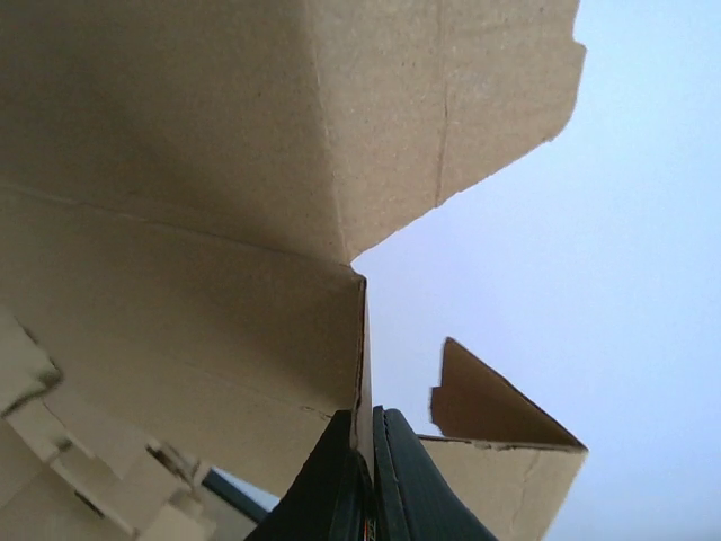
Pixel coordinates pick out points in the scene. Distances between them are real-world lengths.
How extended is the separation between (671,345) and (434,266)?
24.5 cm

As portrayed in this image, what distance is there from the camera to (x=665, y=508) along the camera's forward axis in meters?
0.597

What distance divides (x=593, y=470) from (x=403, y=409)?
26.8 centimetres

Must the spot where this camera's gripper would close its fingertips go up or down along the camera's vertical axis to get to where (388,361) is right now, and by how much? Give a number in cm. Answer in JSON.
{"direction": "down", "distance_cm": 5.3}

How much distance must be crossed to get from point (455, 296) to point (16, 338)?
1.167 feet

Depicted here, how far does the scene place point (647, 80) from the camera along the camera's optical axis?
279mm

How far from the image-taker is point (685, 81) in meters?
0.278

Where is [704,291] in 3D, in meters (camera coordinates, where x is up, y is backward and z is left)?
(-0.014, -0.372, -0.290)

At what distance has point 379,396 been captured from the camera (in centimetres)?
47.9

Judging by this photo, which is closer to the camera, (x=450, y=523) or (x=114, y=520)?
(x=450, y=523)

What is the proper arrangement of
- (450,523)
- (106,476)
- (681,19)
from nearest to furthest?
(450,523), (681,19), (106,476)

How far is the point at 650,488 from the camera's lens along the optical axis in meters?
0.567

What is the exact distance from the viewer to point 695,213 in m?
0.331

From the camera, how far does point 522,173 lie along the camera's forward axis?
1.055ft

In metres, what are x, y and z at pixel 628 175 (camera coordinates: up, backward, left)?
(0.072, -0.317, -0.191)

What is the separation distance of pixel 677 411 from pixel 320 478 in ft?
1.786

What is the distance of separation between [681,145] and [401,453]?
336 mm

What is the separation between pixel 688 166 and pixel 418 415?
344 millimetres

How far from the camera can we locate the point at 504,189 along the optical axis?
0.331 m

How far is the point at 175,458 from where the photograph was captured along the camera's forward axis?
1.315 ft

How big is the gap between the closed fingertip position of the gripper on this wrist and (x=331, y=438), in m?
0.021

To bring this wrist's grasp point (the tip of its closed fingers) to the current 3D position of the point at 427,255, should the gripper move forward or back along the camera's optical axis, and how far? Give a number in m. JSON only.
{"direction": "forward", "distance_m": 0.274}

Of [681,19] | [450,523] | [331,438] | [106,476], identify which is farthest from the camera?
[106,476]

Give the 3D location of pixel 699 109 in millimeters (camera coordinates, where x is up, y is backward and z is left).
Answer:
(108, -287, -220)

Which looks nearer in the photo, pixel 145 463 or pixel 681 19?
pixel 681 19

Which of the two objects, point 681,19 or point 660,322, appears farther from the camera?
point 660,322

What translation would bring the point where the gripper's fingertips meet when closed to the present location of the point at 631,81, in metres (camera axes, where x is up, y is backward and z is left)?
(0.158, -0.185, -0.170)
